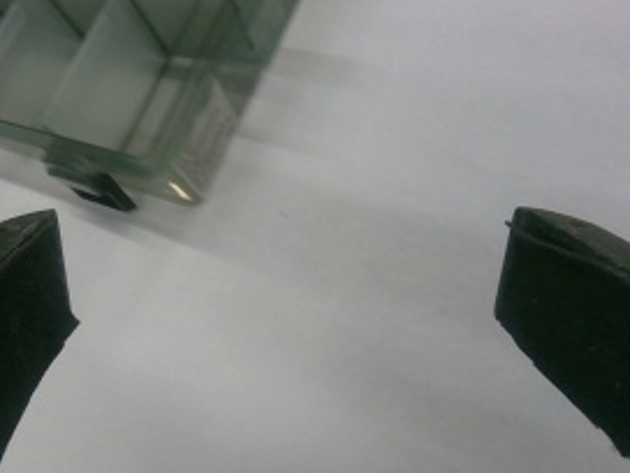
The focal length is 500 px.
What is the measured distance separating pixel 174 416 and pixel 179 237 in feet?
0.21

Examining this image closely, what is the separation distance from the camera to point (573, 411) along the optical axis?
0.463 feet

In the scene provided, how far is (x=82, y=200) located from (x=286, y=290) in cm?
9.8

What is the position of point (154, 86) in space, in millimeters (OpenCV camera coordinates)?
(-70, -65, 211)

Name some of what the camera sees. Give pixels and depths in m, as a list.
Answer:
- box (89, 45): 0.175 m

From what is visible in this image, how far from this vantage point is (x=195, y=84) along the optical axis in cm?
16.2

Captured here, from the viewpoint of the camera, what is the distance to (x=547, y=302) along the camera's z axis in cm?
8.2

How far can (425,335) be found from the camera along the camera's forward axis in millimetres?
155

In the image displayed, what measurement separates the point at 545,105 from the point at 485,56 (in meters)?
0.03

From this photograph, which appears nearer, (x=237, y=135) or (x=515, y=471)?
(x=515, y=471)

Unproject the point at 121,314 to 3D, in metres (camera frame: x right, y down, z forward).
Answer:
(-0.071, 0.029, 0.177)

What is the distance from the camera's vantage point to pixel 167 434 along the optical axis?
15.9 cm

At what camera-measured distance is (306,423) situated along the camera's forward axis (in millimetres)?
153

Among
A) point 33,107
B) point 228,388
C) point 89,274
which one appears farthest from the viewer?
point 33,107

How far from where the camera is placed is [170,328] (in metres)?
0.17

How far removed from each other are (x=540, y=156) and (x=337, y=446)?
11.0cm

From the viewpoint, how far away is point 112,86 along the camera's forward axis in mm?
190

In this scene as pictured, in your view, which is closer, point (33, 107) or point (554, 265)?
point (554, 265)
